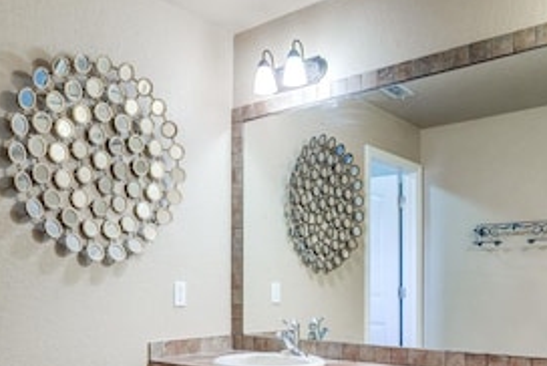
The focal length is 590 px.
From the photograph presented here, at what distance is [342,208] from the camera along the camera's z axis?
2.81 m

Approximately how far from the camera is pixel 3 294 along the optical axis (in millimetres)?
2145

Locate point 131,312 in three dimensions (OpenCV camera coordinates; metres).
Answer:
(-0.63, 0.58, 2.56)

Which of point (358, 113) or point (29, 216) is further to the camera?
point (358, 113)

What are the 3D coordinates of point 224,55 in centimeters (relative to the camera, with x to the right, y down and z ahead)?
(-25, -63, 317)

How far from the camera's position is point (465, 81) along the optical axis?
7.84 feet

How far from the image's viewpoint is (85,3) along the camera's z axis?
2605 mm

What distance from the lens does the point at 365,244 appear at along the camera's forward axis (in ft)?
8.83

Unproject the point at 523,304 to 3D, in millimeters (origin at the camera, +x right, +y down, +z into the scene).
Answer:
(932, 459, 2161)

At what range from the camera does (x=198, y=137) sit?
296 cm

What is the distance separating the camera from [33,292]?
224 centimetres

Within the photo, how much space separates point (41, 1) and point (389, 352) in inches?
79.0

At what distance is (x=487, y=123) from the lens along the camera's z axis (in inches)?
93.1

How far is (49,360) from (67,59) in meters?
1.21

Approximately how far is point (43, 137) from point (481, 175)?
1708 millimetres

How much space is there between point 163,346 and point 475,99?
5.60 feet

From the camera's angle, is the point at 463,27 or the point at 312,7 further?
the point at 312,7

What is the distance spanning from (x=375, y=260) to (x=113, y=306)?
117 centimetres

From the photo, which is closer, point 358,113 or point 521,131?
point 521,131

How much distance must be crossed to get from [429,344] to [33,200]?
1665 mm

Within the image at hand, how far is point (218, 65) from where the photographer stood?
10.3 ft
